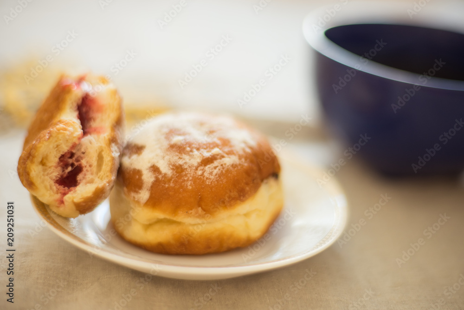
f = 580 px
is the donut at (196, 186) thinner than 5 cm across
Answer: no
How long is the white saucer at (265, 254) from one end to the other?
Answer: roughly 14.1 cm
